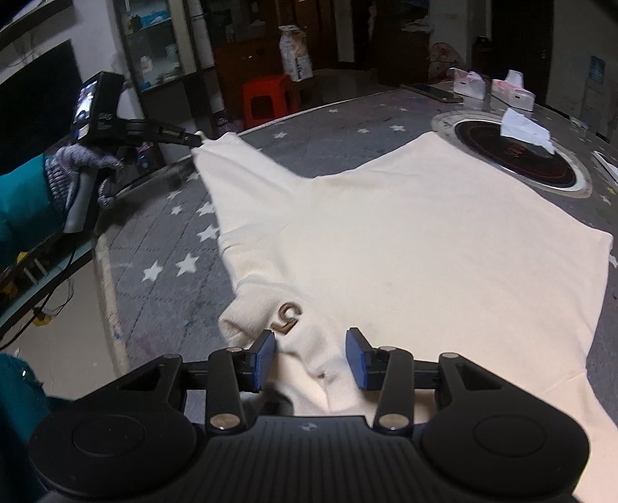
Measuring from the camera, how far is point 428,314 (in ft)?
0.561

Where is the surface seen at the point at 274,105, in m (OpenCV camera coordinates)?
(-0.231, -1.111, 1.742)

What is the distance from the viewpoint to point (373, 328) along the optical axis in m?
0.169

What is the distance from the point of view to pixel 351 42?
11.945 feet

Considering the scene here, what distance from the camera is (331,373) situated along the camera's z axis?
14.1 centimetres

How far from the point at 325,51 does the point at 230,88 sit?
10.588 feet

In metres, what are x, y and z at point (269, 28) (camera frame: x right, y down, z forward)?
(-0.313, -1.919, 1.689)

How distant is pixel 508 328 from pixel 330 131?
0.364 metres

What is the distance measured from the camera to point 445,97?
1.714 feet

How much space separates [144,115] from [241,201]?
1557 millimetres

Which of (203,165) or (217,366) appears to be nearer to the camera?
(217,366)

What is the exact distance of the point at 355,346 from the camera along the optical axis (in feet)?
0.370

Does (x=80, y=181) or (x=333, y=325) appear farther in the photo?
(x=80, y=181)

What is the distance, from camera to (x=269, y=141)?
395mm

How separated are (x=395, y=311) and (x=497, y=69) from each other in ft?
15.836

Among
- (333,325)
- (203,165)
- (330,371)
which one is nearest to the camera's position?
(330,371)

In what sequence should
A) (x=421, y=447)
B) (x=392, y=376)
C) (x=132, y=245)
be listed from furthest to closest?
(x=132, y=245)
(x=392, y=376)
(x=421, y=447)

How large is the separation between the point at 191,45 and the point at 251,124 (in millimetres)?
764

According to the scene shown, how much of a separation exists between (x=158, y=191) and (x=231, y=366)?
1.101ft

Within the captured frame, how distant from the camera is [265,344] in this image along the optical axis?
4.47 inches

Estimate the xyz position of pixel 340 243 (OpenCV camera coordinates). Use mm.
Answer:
(25, -18, 220)

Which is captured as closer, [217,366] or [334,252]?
[217,366]

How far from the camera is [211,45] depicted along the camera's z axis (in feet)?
4.793
